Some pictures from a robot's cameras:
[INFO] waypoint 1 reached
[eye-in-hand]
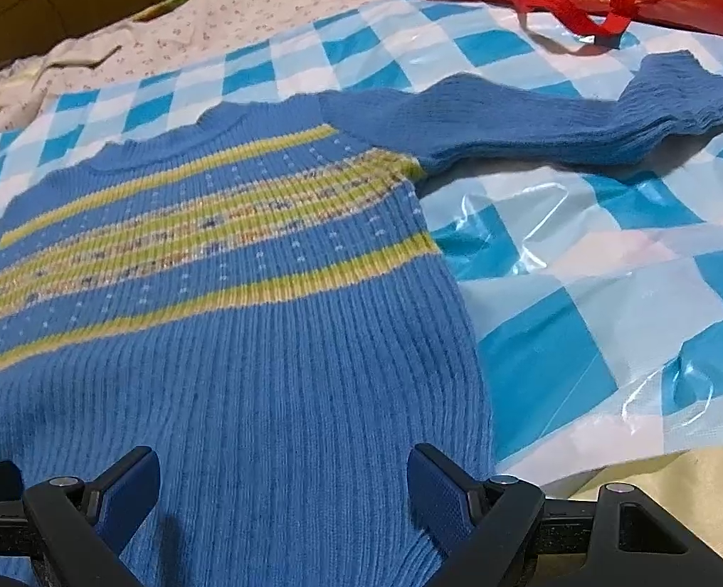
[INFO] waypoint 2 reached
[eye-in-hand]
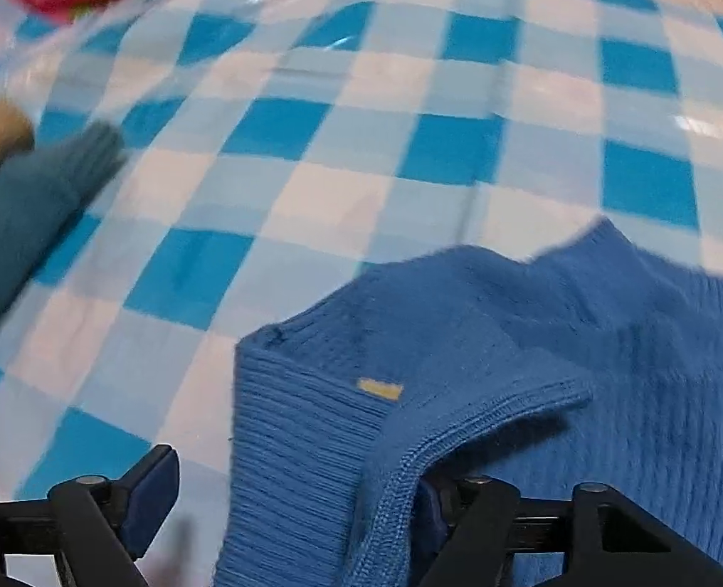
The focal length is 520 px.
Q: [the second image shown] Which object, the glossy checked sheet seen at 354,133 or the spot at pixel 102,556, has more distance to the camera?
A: The glossy checked sheet seen at 354,133
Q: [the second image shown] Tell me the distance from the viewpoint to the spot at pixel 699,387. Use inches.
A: About 6.5 in
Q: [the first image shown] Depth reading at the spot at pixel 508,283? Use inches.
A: About 8.5 in
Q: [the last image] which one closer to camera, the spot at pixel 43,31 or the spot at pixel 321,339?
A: The spot at pixel 321,339
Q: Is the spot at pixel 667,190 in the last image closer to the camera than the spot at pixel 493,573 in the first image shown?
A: No
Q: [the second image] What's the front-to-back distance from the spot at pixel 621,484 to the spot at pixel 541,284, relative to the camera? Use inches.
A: About 2.0 in
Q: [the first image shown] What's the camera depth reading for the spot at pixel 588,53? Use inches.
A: About 15.1 in
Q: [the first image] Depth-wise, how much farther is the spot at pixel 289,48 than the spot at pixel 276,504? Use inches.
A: About 14.7 in
